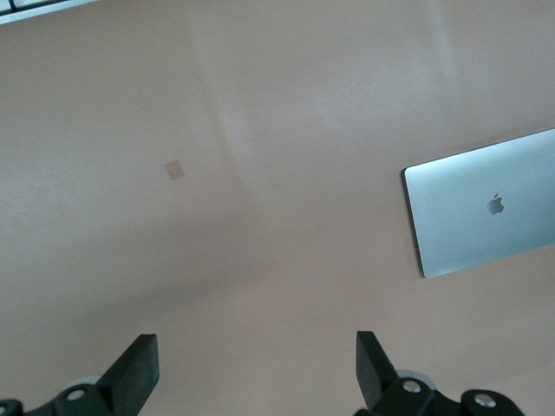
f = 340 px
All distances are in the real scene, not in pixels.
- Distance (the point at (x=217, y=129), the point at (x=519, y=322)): 0.682 m
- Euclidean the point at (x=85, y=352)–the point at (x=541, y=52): 0.962 m
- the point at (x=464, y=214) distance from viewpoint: 0.606 m
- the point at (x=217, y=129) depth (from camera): 0.560 m
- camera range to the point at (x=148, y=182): 0.566 m
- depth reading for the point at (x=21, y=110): 0.535 m
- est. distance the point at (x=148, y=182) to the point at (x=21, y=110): 0.227 m
